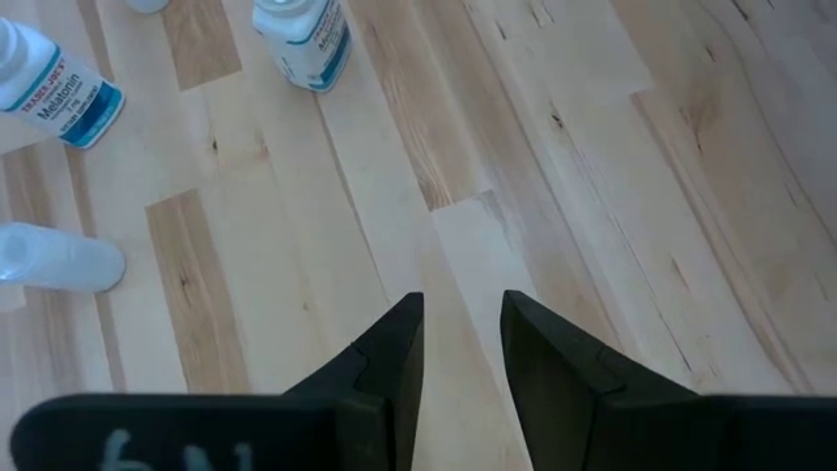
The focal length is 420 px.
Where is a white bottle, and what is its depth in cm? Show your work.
Position in the image: (56, 93)
Endpoints: (30, 123), (65, 54)
Size in the image = √((65 − 30)² + (123 − 54)²) = 77 px
True size ≈ 4.6 cm
Distance = focal length × true size / size in the image = 420 × 4.6 / 77 = 25.1 cm
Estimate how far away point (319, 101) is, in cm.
29.1
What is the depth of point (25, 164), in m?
0.289
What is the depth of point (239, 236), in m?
0.273
